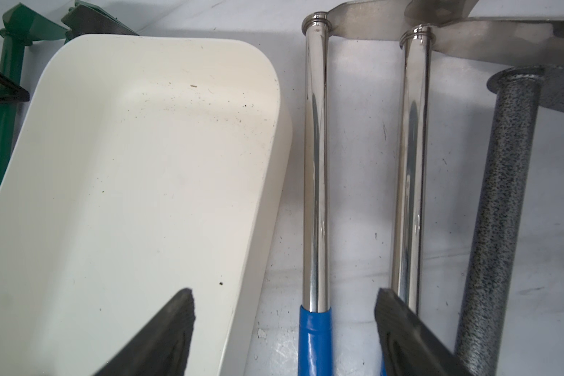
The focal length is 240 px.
> Would the gripper have to move left or right to meet the blue grip near (316, 344)?
right
> The speckled grey hoe near (500, 210) within 7 cm of the fingers' ends?
no
> Does the TCP fall short of the blue grip near (316, 344) after 8 cm along its heading?
no
